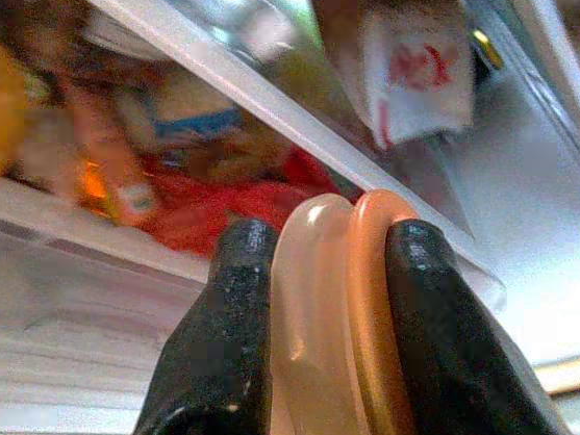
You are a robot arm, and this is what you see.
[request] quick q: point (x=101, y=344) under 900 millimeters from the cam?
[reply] yes
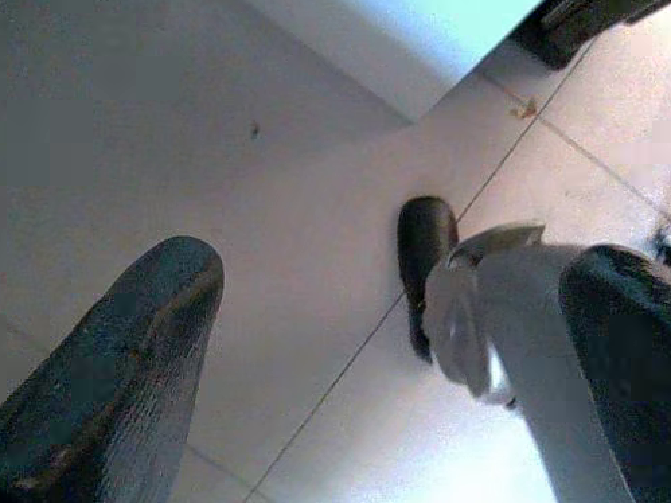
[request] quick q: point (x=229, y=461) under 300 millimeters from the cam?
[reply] no
